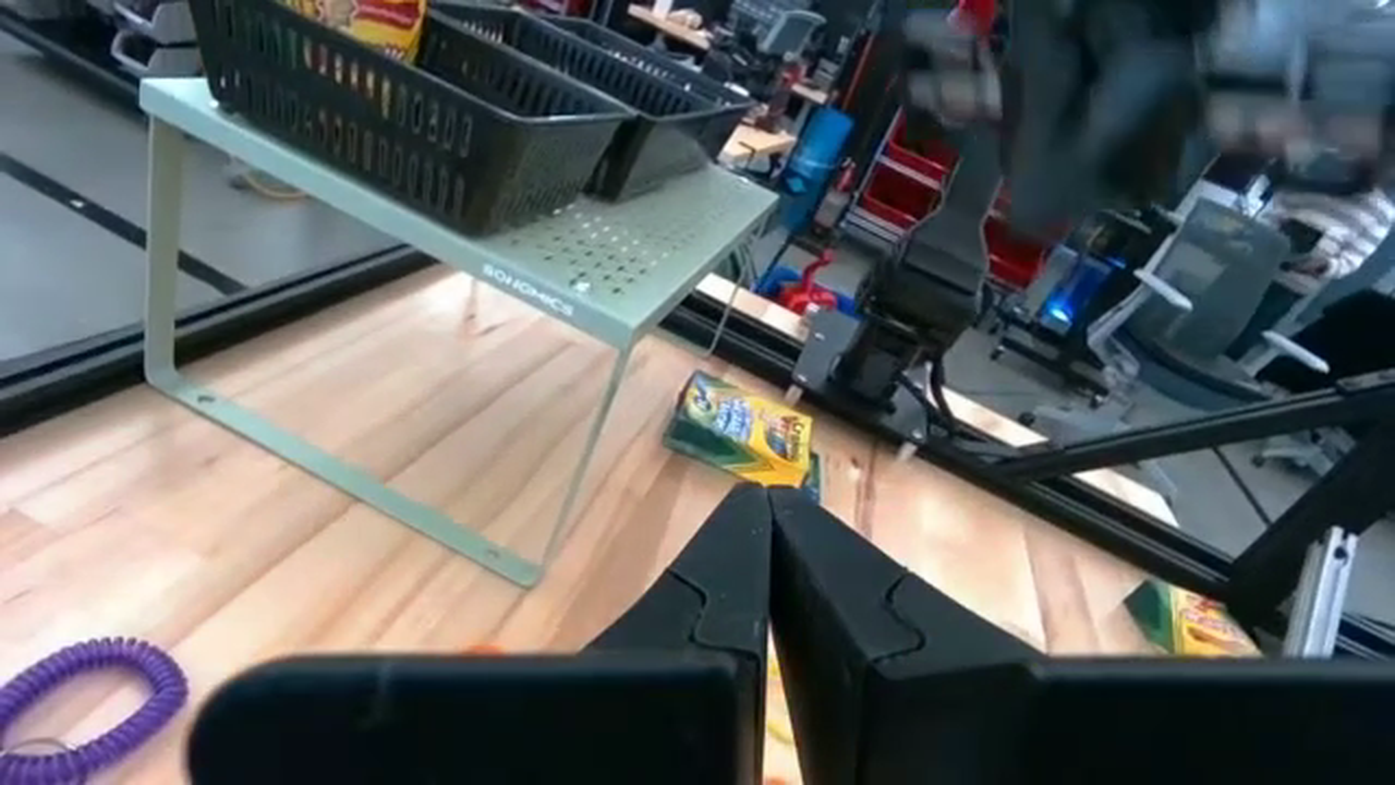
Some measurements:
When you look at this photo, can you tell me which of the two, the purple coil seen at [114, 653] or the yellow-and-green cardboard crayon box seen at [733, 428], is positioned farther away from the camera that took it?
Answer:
yellow-and-green cardboard crayon box
